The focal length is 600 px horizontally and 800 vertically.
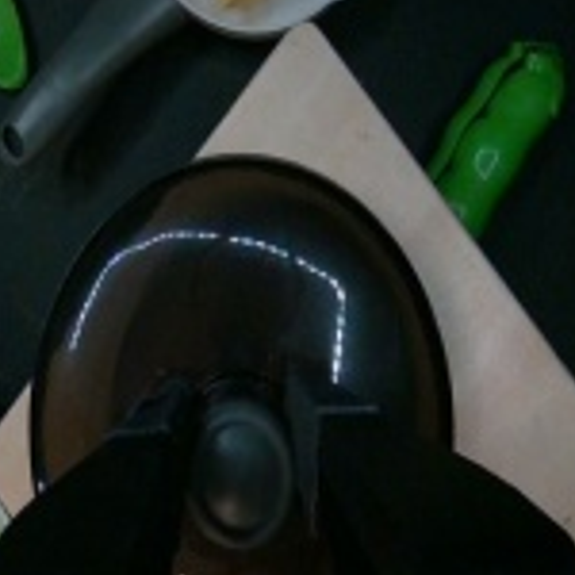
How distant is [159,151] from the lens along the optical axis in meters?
0.29

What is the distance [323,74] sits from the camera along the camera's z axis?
6.96 inches

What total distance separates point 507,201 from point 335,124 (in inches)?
5.74

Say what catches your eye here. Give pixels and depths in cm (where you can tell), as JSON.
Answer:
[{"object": "wooden board", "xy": [484, 343], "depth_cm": 17.8}, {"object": "pot lid", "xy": [224, 362]}]

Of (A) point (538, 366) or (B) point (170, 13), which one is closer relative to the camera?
(A) point (538, 366)

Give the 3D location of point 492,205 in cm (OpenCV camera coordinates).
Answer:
(8.8, -2.6, 27.6)

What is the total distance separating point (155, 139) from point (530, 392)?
0.19 meters

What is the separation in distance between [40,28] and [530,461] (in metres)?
0.25

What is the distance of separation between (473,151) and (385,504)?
8.20 inches

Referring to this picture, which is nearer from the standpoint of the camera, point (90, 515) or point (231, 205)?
point (90, 515)

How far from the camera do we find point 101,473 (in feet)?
0.31

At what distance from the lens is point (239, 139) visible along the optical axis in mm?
177

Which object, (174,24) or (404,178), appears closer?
(404,178)

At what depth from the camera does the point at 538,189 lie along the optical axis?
0.962 feet

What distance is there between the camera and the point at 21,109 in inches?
9.72

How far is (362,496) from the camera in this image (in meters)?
0.10

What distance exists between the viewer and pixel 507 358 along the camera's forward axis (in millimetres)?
178

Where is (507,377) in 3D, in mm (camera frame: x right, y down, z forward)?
(62, 19, 178)
